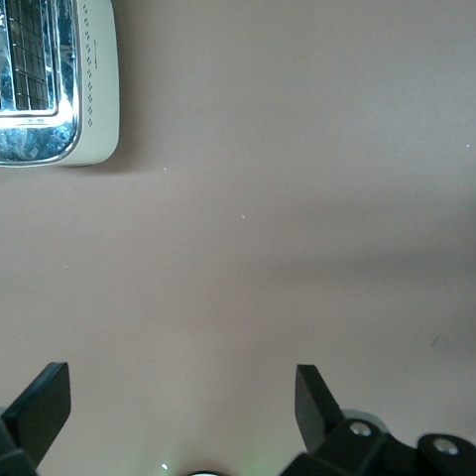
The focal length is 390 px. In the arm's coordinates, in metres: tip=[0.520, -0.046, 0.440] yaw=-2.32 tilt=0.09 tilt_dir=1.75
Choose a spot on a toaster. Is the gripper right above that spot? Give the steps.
Toaster: at (26, 80)
Spot straight below the gripper: (214, 237)
Gap right in the image ≈ -0.209 m
Gap up in the image ≈ 0.204 m
Image right, in the arm's axes = (cos(yaw), sin(yaw)) = (cos(-2.32), sin(-2.32)) = (-0.681, -0.732)
Image up, in the arm's axes = (-sin(yaw), cos(yaw)) = (0.732, -0.681)
Move = gap right · image right + gap up · image up = -0.209 · (-0.681, -0.732) + 0.204 · (0.732, -0.681) = (0.292, 0.014) m
New position = tip + move = (0.520, -0.046) + (0.292, 0.014) = (0.812, -0.032) m
Length of the move = √(0.292² + 0.014²) = 0.292 m
Lined up (within 0.02 m)? 0.292 ≥ 0.02, so no
